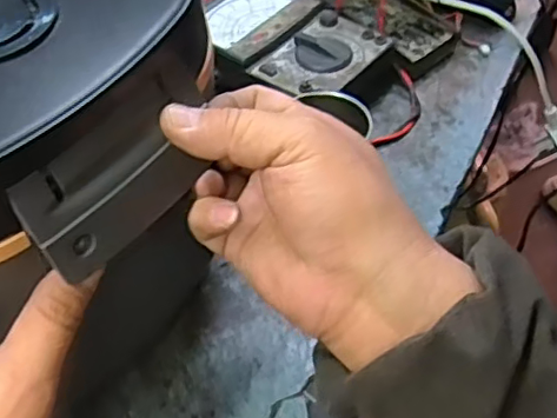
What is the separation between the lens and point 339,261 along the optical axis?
291 millimetres

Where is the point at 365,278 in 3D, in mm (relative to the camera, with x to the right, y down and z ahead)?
(36, 29, 290)

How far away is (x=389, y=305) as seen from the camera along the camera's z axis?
0.954 feet

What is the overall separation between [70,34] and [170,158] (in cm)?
6.9

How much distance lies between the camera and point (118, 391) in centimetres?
43.3

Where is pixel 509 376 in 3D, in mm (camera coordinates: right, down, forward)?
(88, 64, 271)

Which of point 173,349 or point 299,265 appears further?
point 173,349

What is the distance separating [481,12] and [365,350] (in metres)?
0.445

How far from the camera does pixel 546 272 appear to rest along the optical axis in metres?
1.499

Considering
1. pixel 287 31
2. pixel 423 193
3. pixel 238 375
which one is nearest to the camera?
pixel 238 375

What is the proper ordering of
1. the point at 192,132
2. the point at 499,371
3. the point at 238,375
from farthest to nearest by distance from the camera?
the point at 238,375, the point at 192,132, the point at 499,371

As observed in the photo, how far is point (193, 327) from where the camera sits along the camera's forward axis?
1.528 ft

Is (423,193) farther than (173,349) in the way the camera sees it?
Yes

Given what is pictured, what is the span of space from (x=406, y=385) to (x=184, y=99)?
15.7 cm

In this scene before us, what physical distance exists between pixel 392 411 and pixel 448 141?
0.322 meters

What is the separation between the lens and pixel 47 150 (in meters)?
0.267

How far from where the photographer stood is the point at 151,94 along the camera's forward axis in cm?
29.9

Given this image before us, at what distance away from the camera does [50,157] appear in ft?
0.878

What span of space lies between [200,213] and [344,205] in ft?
0.245

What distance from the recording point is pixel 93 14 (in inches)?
11.75

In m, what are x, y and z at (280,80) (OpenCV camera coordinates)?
(0.002, -0.105, 0.562)

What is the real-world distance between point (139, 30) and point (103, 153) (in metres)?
0.057

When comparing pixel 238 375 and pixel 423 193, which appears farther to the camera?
pixel 423 193
